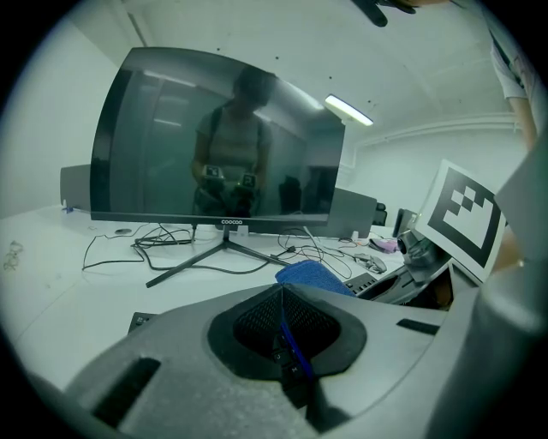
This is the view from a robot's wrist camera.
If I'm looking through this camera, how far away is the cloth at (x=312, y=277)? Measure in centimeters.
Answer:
That's 14.8cm.
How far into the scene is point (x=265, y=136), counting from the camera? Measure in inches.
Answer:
Looks like 9.9in.
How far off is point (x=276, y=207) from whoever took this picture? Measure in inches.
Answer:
That's 12.2in.
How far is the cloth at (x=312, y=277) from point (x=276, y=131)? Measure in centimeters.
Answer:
Estimated: 29.2cm.
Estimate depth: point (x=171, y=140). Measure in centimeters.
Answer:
Approximately 16.8cm.
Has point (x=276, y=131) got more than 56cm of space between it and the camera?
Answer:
No.
